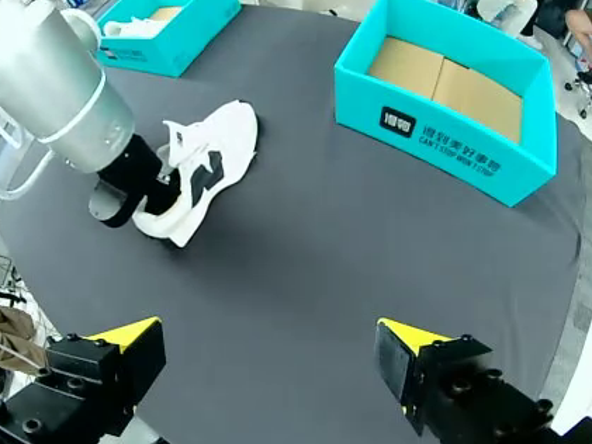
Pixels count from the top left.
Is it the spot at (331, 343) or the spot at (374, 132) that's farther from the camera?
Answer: the spot at (374, 132)
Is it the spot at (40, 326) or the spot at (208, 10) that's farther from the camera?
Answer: the spot at (40, 326)
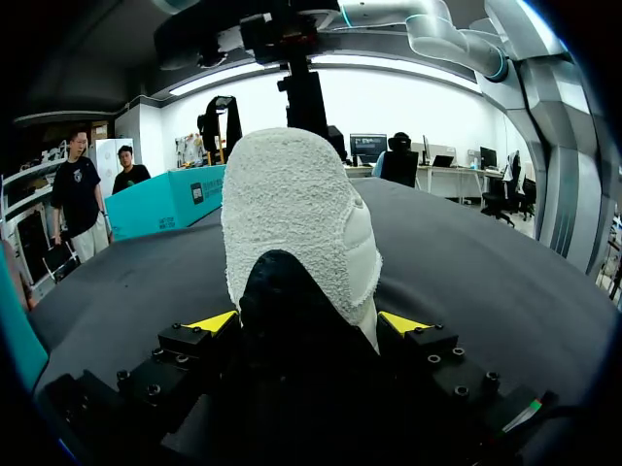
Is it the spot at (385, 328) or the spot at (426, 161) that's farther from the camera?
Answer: the spot at (426, 161)
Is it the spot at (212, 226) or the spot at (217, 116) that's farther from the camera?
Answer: the spot at (217, 116)
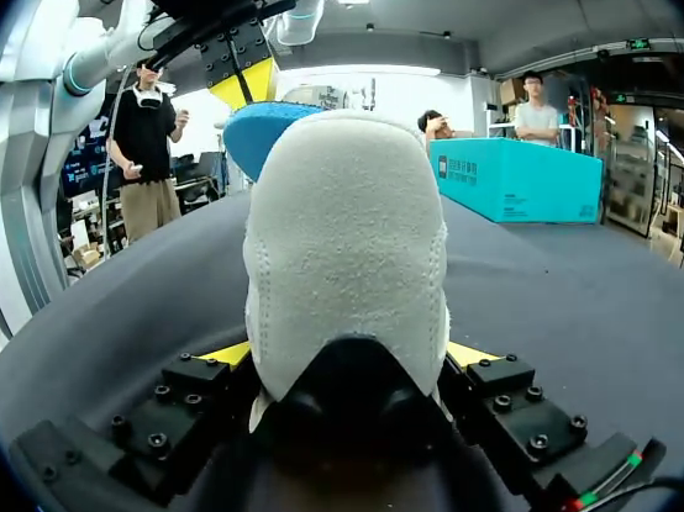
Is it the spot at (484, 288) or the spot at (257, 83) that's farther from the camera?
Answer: the spot at (484, 288)
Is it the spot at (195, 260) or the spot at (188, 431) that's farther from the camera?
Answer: the spot at (195, 260)
